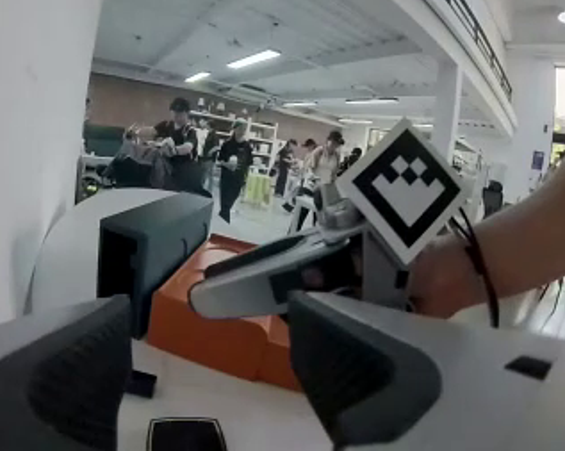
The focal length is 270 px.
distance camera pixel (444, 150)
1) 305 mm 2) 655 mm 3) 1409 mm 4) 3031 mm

4)

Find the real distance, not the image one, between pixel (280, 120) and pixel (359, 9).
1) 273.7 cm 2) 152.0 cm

1)

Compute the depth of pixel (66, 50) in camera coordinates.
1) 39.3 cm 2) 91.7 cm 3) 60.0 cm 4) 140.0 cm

1)

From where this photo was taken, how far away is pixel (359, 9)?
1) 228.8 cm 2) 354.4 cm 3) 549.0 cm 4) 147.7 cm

1)

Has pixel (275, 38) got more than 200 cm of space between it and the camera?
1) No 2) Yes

2)

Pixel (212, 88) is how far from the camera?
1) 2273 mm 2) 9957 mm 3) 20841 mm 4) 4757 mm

4)

